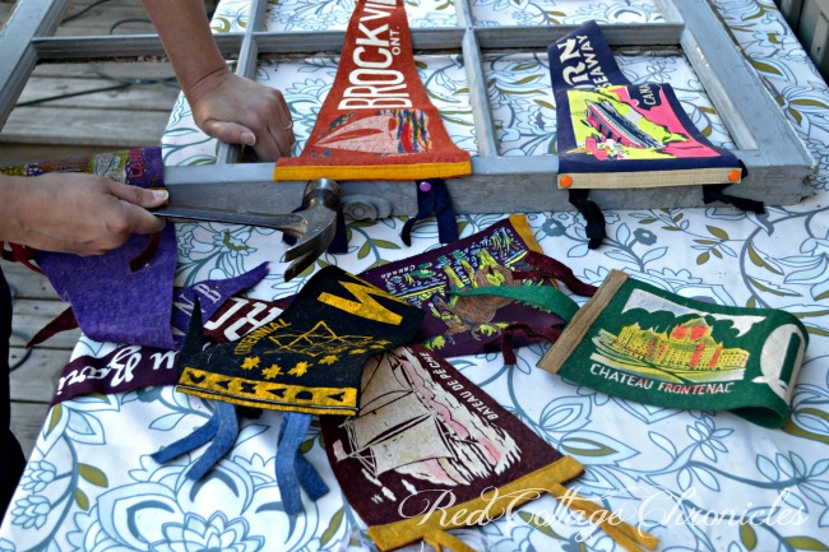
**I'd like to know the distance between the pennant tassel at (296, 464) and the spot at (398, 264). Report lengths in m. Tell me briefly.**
Straight line: 0.31 m.

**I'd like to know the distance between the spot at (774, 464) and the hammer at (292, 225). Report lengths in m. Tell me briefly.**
Straight line: 0.54 m.

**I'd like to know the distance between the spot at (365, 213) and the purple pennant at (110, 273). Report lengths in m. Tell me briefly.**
Straight line: 0.29 m.

